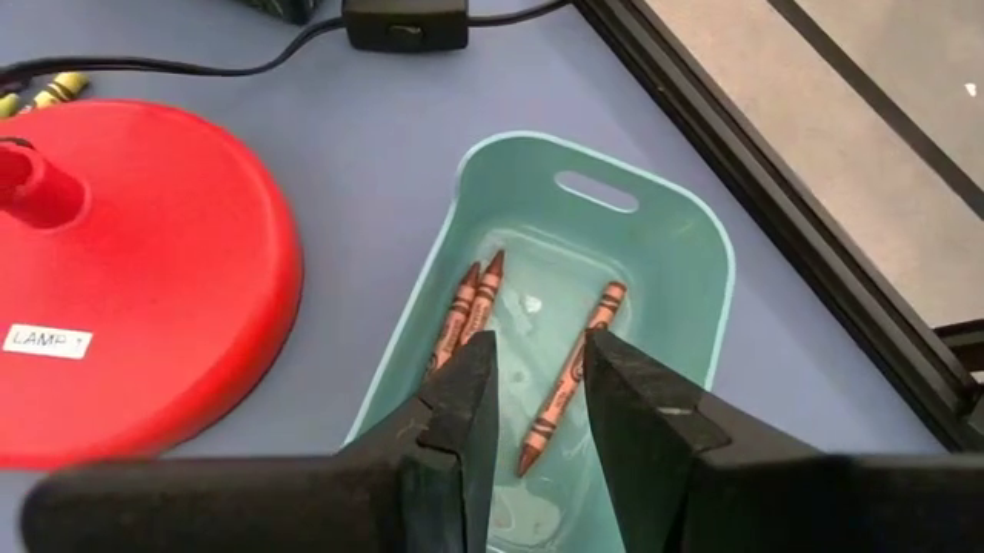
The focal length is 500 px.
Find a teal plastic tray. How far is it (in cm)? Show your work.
Location: (637, 235)
Endpoints: (493, 497), (630, 168)
Span in the image = sqrt((630 - 493)^2 + (497 - 168)^2) = 356 px
Actual span: about 13.7 cm
Distance = focal length * actual span / span in the image = 500 * 13.7 / 356 = 19.2 cm
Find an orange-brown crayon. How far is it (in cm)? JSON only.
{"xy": [609, 298], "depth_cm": 21.8}
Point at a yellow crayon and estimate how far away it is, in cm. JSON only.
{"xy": [66, 85], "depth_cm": 22.6}
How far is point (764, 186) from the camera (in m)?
0.236
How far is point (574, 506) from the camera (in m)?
0.198
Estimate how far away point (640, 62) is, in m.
0.262
